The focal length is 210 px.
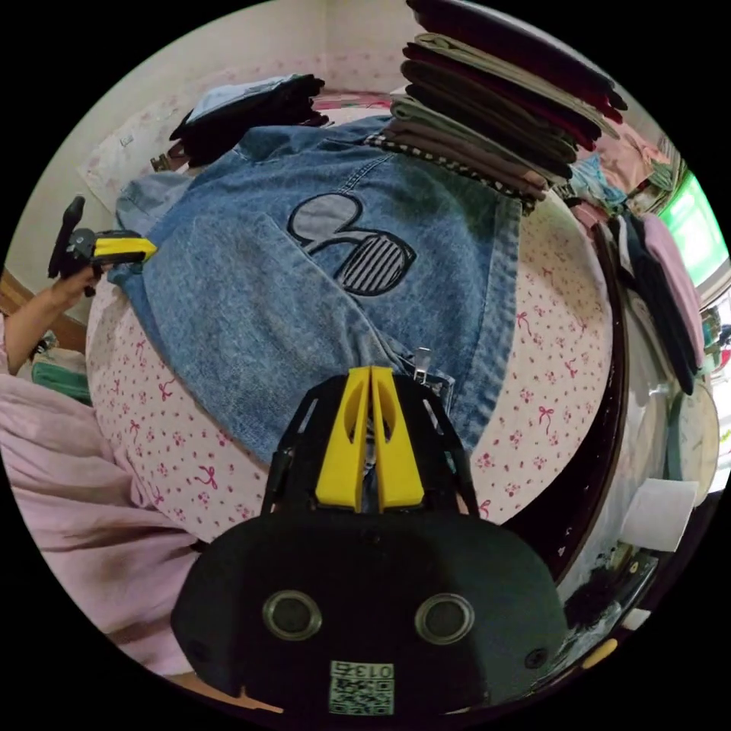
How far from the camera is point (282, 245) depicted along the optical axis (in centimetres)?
22.9

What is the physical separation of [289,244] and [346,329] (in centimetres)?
13.9

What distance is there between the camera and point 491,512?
0.206m

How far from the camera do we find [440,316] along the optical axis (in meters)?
0.247

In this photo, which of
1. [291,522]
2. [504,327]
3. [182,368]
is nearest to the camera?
[291,522]

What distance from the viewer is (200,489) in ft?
0.678

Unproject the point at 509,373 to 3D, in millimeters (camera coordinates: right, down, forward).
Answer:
(190, 1, 247)

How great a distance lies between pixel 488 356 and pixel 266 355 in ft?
0.806

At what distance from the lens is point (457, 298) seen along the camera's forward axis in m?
0.244

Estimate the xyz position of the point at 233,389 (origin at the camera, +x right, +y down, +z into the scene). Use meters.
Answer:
(-0.130, 0.017, 0.184)

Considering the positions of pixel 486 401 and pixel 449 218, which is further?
pixel 449 218

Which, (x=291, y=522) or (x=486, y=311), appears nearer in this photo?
(x=291, y=522)

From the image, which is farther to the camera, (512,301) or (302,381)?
(512,301)

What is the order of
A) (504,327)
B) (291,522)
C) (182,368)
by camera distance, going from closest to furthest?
(291,522) → (182,368) → (504,327)

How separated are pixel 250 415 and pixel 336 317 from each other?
0.130 metres

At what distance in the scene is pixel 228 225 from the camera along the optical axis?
0.795ft

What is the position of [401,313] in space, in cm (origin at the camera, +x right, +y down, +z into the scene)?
(4.2, -7.0, 24.7)

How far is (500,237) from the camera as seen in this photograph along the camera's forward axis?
270mm

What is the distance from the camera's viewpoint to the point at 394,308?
0.818 feet

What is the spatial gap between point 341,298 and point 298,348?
0.233 ft

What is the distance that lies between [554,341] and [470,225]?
0.775 ft

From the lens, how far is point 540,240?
0.319 m

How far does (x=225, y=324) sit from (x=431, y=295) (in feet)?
0.813
